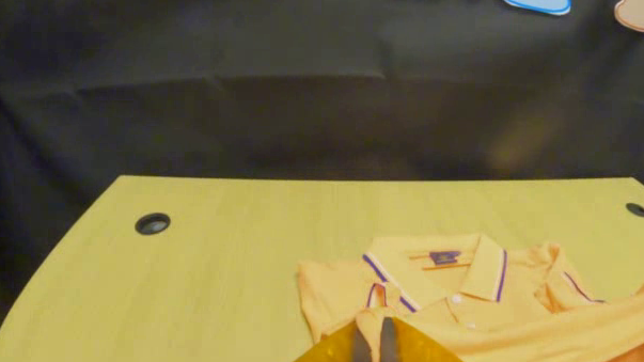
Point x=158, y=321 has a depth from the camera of 309 mm.
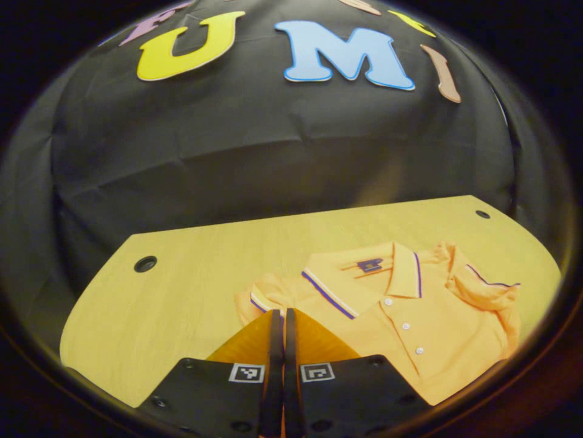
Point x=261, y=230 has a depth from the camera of 383 mm.
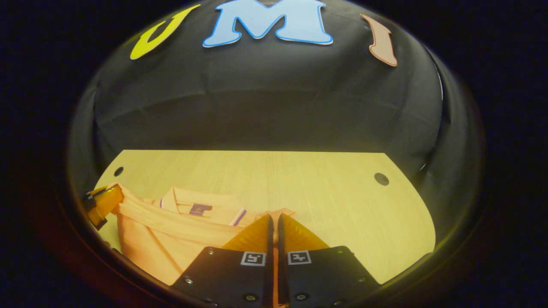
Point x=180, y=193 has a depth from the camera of 220 mm.
